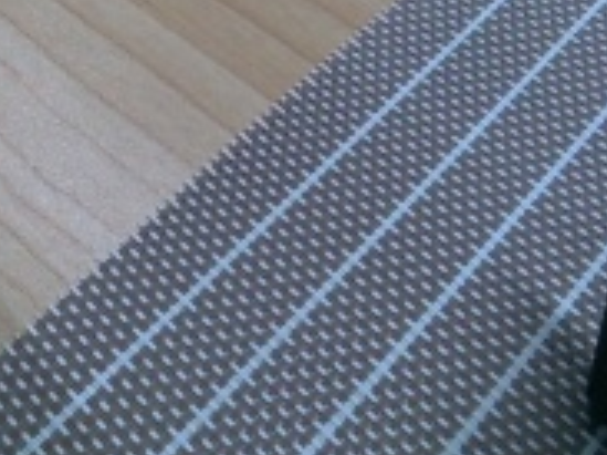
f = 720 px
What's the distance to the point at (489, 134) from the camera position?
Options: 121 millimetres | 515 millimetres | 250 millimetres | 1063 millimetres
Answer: 121 millimetres
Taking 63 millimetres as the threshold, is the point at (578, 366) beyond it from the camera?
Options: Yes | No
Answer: Yes
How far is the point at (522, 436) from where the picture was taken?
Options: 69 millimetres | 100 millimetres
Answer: 100 millimetres
